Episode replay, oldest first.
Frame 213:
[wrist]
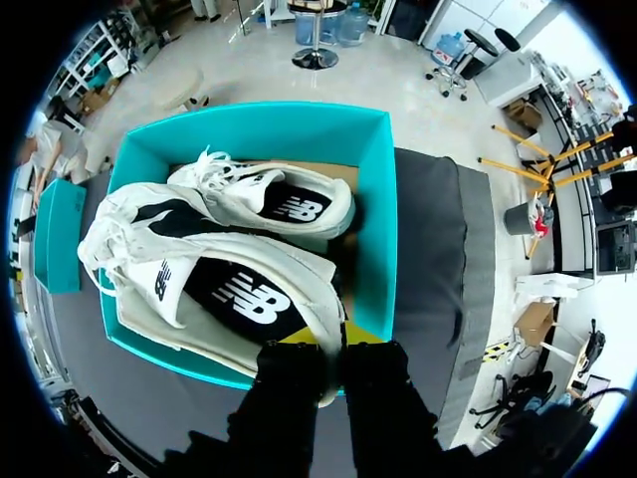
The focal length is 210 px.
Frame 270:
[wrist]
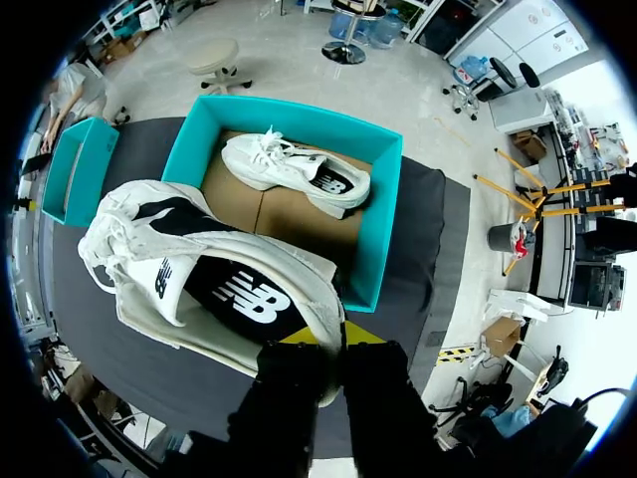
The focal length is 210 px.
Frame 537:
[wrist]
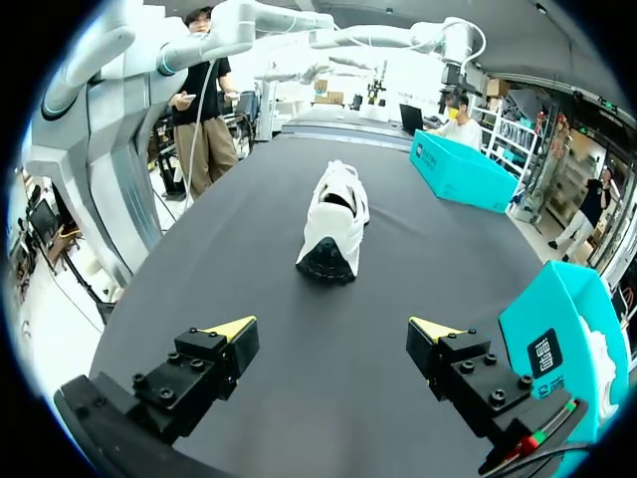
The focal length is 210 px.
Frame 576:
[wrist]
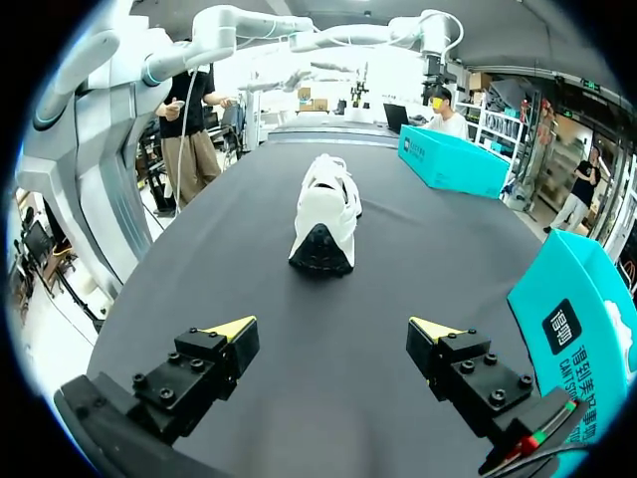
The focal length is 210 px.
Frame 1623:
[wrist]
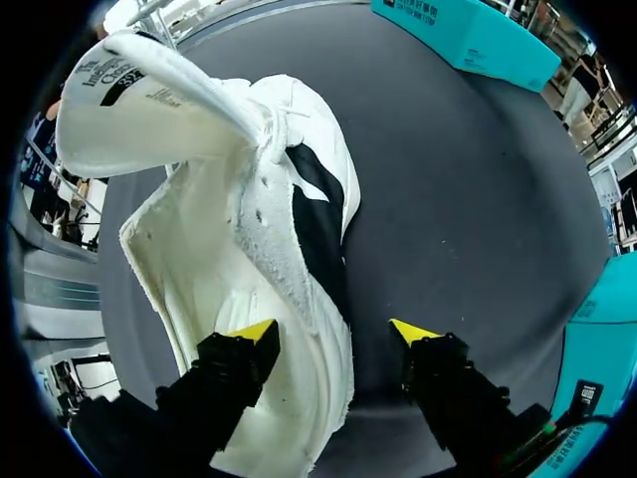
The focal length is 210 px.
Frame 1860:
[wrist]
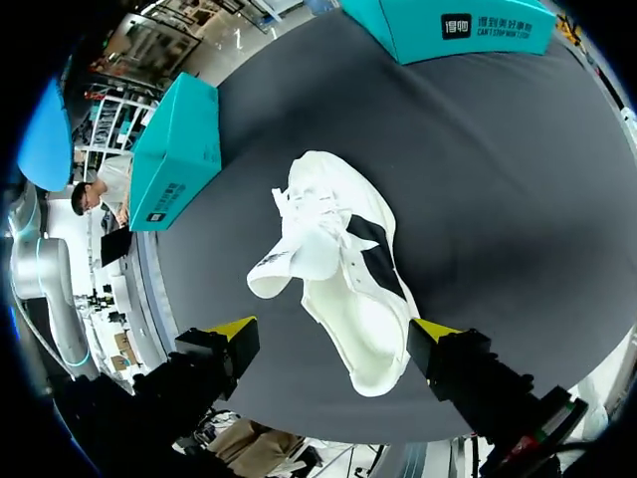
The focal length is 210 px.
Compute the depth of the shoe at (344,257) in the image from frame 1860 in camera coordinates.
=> approx. 179 mm
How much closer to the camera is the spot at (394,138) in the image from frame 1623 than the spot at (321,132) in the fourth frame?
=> 1094 mm
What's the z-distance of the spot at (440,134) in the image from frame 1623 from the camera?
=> approx. 174 mm
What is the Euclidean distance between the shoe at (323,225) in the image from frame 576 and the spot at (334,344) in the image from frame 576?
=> approx. 137 mm
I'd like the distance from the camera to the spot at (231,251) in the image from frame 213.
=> approx. 95 mm
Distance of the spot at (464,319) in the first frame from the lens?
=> approx. 334 mm
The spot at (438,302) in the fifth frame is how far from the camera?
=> approx. 144 mm
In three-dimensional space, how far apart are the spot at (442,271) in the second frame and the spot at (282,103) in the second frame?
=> approx. 512 mm
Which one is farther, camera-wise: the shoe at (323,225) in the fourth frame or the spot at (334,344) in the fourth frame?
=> the shoe at (323,225) in the fourth frame
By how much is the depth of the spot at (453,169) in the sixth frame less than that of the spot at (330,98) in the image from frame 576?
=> 3379 mm
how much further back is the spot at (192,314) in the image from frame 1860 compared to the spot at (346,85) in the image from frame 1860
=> approx. 212 mm
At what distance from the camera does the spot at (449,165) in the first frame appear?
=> approx. 351 mm
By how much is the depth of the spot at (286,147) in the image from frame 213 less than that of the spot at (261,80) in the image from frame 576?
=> 1168 mm
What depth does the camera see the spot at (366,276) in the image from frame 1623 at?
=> approx. 152 mm
